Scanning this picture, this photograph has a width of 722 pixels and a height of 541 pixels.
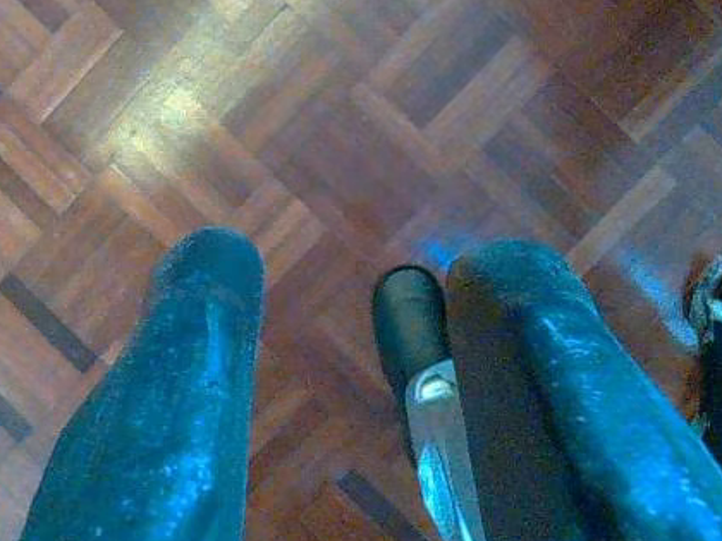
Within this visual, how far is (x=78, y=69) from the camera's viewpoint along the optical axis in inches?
25.34

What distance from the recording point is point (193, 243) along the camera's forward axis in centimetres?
9.0

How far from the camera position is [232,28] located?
25.20 inches

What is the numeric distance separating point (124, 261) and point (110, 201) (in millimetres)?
61

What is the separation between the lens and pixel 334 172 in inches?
25.83

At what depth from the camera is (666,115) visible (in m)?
0.658

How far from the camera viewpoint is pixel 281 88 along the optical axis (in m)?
0.647

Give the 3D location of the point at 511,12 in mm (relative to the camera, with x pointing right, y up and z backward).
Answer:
(139, 241, -642)

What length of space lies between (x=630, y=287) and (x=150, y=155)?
1.561 feet

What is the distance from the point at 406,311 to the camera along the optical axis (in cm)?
62.1

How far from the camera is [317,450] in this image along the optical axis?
2.255 feet

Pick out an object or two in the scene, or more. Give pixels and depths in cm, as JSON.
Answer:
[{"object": "floor", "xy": [7, 28], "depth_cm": 64.0}]

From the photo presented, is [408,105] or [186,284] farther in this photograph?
[408,105]

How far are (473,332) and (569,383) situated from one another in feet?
0.093

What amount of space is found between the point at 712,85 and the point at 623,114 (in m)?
0.086

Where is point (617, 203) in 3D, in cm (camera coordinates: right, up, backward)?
(24.0, 6.4, -66.6)

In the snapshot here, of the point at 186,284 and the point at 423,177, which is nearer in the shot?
the point at 186,284
